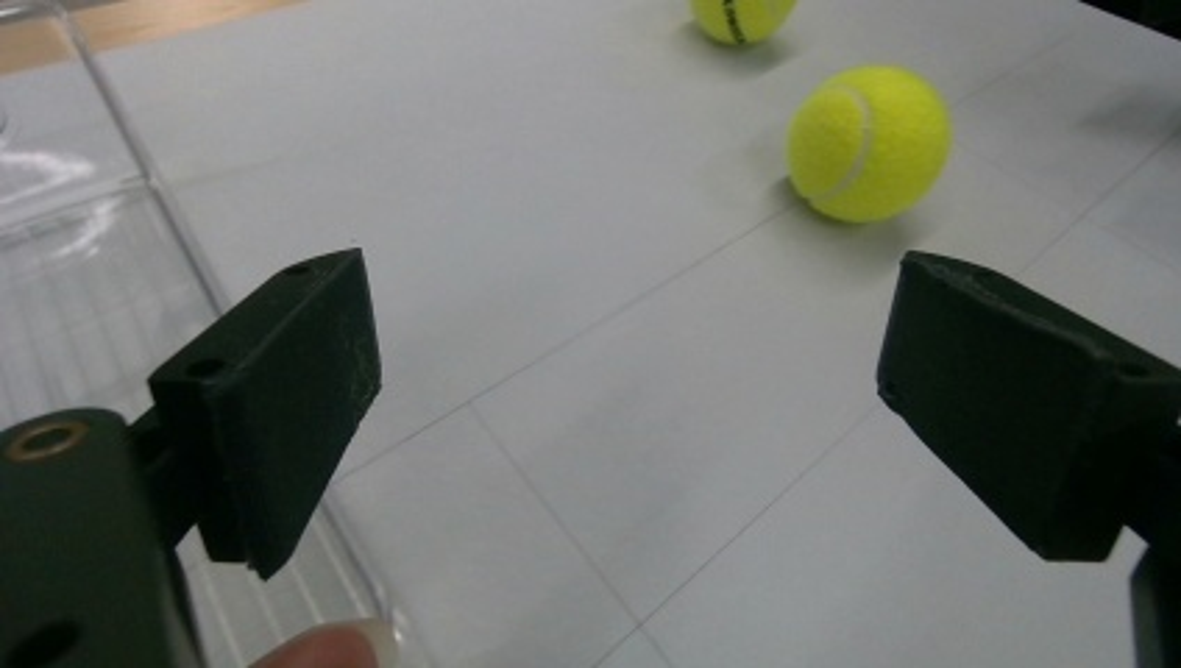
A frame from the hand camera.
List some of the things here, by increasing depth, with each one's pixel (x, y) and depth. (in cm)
- clear plastic tray: [101, 282]; 23.4 cm
- yellow tennis ball: [867, 143]; 24.0 cm

